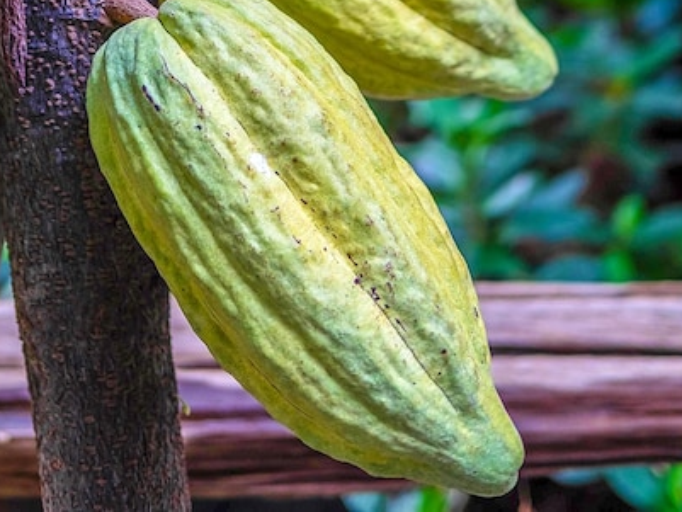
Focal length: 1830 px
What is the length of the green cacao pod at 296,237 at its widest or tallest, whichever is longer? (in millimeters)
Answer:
approx. 180 mm
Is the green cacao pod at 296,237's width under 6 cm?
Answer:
no
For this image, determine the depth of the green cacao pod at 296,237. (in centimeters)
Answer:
approx. 56.0 cm
